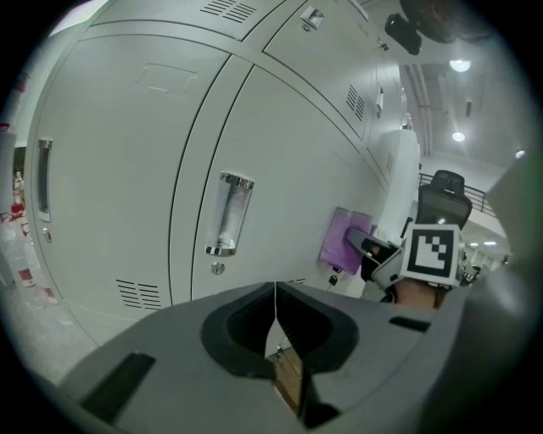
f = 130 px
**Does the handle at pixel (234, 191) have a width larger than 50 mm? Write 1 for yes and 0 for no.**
0

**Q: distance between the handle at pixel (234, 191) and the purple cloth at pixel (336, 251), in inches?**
8.9 in

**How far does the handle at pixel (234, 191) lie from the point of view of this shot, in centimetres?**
14.7 cm

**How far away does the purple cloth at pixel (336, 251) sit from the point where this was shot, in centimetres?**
24.5 cm

